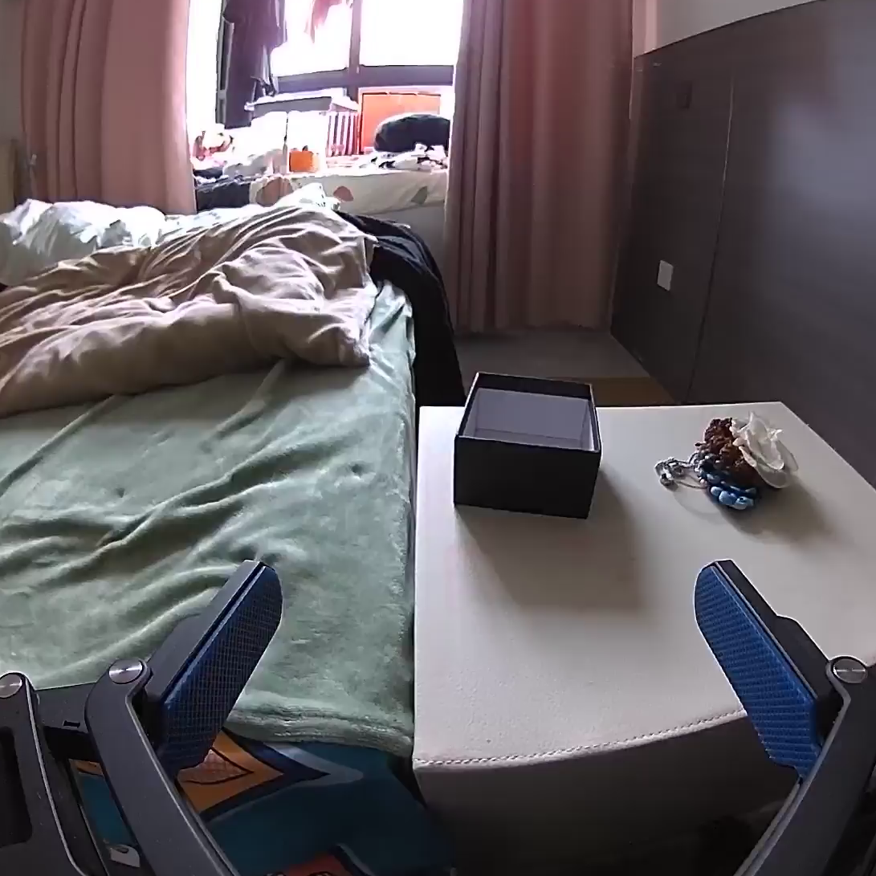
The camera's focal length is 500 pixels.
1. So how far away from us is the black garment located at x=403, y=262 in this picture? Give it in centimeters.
Depth: 95.6 cm.
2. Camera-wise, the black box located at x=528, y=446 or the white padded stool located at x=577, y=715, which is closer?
The white padded stool is closest.
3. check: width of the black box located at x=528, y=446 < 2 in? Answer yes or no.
No.
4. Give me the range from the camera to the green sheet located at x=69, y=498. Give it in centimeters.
About 32.0 cm.
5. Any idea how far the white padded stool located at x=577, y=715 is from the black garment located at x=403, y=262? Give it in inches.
35.5 in or so.
